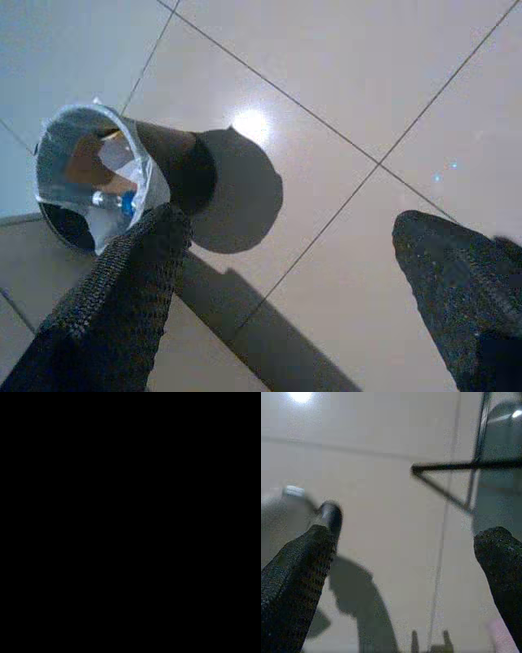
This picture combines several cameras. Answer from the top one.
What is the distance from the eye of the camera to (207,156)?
0.765 meters

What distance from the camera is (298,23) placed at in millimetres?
686

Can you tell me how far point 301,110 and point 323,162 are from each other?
0.391 feet

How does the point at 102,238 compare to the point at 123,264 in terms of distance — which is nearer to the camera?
the point at 123,264

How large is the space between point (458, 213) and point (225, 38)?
2.004ft

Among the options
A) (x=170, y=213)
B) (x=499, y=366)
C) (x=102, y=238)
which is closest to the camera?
(x=499, y=366)

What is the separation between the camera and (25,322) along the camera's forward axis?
0.491 m

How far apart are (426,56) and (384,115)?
0.126m

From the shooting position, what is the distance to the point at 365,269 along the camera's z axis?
0.696 meters

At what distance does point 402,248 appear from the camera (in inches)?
3.84

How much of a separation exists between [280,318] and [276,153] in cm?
38.8

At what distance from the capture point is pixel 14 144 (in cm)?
98.4

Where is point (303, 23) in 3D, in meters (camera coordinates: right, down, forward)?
(0.080, -0.354, 0.682)

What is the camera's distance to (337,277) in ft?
2.354

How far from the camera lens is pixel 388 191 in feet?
2.185

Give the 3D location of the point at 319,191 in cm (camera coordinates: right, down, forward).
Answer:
(11.8, -0.8, 71.6)

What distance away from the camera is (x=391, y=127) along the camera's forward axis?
0.655 metres

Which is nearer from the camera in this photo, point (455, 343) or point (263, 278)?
point (455, 343)

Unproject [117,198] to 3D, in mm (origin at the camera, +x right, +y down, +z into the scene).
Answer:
(-276, 5, 622)

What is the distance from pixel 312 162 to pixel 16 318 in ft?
1.895

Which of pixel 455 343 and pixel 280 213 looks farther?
pixel 280 213

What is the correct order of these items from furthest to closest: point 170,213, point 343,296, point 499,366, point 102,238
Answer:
point 343,296 → point 102,238 → point 170,213 → point 499,366
